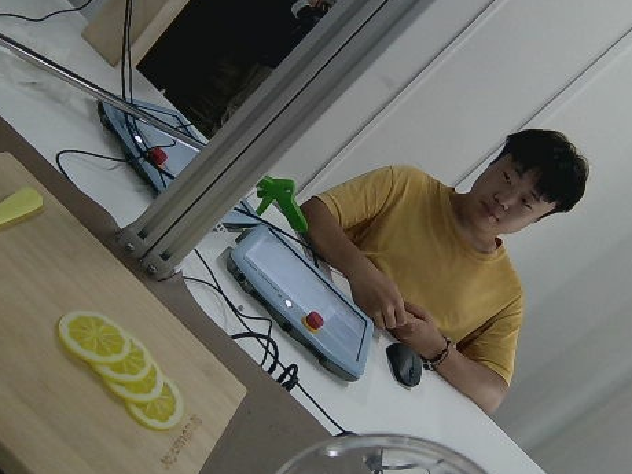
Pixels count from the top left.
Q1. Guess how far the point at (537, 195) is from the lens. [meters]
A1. It's 1.414 m away.

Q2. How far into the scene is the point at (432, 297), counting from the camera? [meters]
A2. About 1.483 m.

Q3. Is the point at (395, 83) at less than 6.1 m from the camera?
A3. Yes.

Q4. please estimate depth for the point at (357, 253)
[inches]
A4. Depth: 51.3 in.

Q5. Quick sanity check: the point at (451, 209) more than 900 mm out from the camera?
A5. Yes.

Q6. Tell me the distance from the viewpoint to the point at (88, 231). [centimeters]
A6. 61.5 cm from the camera.

